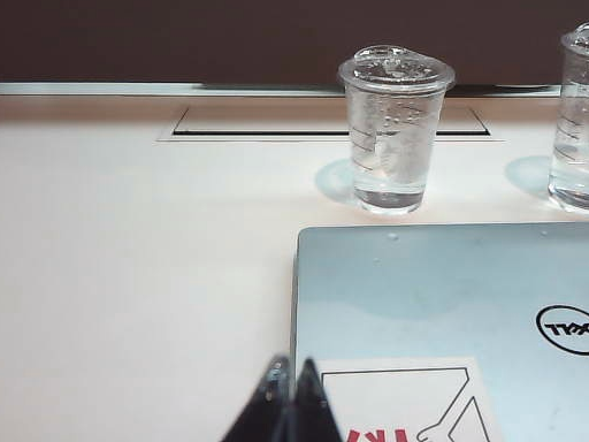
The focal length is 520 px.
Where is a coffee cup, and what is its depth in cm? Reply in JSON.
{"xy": [394, 136], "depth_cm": 42.2}
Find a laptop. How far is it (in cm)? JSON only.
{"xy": [487, 291], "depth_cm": 34.0}
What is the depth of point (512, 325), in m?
0.313
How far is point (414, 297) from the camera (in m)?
0.333
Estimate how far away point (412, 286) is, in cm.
34.4
